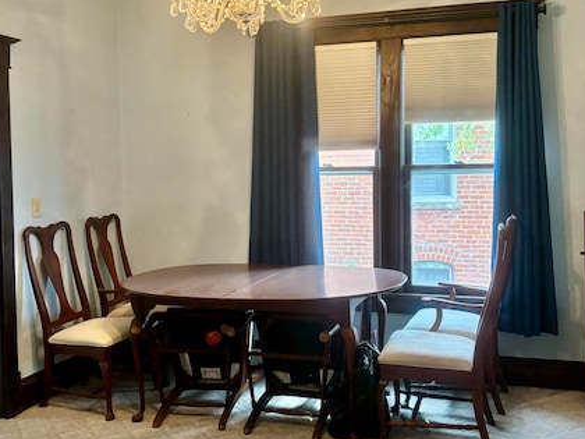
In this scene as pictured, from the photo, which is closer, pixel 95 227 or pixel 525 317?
pixel 525 317

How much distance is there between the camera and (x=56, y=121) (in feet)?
13.0

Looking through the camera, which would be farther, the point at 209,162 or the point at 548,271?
the point at 209,162

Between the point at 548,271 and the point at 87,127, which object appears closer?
the point at 548,271

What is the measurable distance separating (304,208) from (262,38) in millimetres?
1224

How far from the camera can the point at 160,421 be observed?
3.40 m

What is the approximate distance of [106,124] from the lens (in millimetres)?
4455

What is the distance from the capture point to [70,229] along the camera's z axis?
13.3 ft

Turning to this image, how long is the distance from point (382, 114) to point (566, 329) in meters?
1.81

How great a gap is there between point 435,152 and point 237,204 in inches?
57.8

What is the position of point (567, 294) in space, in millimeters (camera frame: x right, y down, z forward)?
(1726, 470, 3697)

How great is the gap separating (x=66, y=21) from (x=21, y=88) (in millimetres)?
662

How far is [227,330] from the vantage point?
337 centimetres

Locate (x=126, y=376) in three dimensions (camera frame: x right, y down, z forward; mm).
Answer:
(-1136, 1073, 4152)

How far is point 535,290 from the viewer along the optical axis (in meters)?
3.60

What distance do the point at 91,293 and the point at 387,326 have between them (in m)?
2.11

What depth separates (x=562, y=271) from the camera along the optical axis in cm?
370

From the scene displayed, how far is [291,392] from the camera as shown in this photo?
3.45m

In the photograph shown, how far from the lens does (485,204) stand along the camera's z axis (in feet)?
12.8

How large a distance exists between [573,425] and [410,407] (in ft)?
2.87

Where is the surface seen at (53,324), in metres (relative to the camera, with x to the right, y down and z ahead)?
(-1.49, 0.65, 3.79)
